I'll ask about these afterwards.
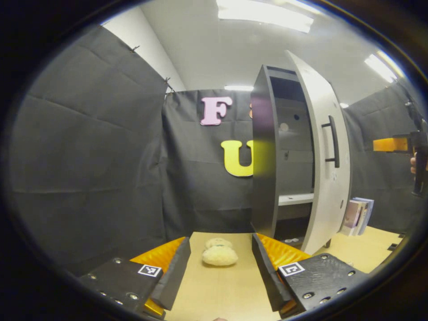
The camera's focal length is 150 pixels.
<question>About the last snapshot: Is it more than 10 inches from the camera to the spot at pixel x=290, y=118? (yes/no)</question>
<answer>Yes</answer>
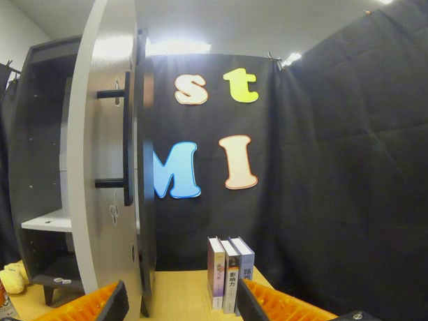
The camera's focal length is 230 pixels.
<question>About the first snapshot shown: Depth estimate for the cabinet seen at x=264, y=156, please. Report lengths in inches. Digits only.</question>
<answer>22.5</answer>
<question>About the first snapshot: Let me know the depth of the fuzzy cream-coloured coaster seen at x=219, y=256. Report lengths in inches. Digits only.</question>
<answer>17.4</answer>
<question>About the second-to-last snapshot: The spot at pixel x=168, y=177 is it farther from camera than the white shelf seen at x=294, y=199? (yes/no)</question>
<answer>Yes</answer>
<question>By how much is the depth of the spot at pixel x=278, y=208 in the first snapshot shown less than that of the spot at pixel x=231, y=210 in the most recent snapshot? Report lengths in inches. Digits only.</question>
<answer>14.0</answer>
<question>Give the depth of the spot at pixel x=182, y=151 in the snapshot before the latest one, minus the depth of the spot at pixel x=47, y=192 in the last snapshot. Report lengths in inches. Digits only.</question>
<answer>22.8</answer>
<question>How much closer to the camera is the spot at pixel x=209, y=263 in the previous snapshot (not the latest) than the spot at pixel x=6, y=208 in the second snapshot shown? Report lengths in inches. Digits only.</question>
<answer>10.3</answer>
